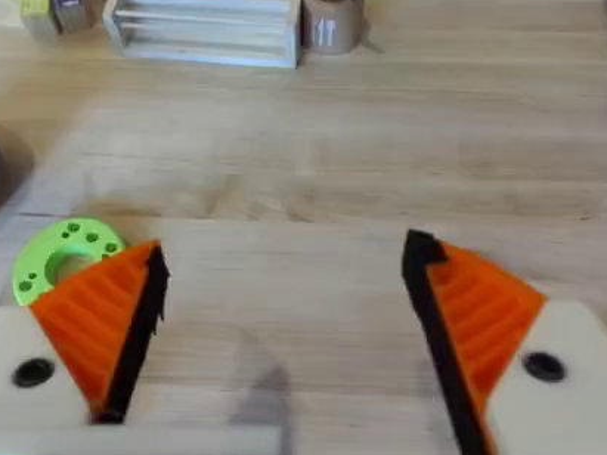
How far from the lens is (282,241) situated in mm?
452

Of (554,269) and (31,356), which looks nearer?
(31,356)

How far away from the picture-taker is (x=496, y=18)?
583 mm

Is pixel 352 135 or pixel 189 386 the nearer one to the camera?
pixel 189 386

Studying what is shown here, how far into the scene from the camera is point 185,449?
9.3 cm

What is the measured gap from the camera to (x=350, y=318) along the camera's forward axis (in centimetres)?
42.2

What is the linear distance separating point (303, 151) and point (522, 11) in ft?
0.979

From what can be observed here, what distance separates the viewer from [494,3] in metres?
0.593

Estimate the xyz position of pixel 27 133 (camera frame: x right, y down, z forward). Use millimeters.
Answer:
(-265, -90, 503)

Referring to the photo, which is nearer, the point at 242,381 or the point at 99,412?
the point at 99,412

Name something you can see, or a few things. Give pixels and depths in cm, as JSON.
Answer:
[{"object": "small cup", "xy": [330, 6], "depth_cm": 50.8}, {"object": "white slatted rack", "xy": [201, 30], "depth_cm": 53.3}]

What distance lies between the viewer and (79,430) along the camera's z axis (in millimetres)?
100

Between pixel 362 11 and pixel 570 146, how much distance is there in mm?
232

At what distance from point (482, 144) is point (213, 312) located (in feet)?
0.941

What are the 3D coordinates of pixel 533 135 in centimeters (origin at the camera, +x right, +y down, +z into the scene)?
(21.2, -8.5, 51.0)

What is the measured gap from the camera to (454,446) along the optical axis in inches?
14.97

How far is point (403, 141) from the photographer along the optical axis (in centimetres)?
50.4

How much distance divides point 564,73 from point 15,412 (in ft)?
1.888
